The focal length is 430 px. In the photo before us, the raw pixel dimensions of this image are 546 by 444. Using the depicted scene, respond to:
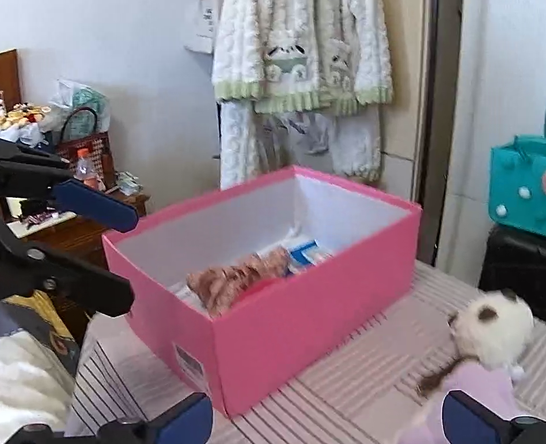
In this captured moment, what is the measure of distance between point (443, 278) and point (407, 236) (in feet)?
0.386

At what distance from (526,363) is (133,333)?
40.7 cm

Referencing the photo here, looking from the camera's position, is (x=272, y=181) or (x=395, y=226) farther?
(x=272, y=181)

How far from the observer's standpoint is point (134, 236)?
1.402 feet

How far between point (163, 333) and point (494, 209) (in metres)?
0.859

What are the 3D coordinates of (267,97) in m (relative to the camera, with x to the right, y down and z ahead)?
(-0.020, -0.335, 1.118)

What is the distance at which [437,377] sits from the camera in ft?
1.047

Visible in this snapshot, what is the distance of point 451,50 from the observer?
1.178 metres

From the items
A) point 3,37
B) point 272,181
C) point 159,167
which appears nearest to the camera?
point 272,181

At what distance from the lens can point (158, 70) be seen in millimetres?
1500

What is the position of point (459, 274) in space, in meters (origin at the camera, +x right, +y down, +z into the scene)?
(0.572, 0.151, 1.230)

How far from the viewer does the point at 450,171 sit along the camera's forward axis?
45.97 inches

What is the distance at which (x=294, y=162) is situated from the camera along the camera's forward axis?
5.802ft

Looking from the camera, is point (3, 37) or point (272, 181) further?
point (3, 37)

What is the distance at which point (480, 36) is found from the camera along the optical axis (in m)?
0.975

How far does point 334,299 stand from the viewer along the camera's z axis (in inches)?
14.48

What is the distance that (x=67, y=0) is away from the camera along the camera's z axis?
118.8 centimetres

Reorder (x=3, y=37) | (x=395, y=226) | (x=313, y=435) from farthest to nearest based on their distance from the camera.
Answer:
(x=3, y=37)
(x=395, y=226)
(x=313, y=435)

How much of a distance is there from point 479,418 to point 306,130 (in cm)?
152.2

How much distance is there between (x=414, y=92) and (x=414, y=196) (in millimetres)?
361

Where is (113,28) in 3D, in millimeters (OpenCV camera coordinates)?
(-567, -694, 1329)

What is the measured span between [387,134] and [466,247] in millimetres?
460
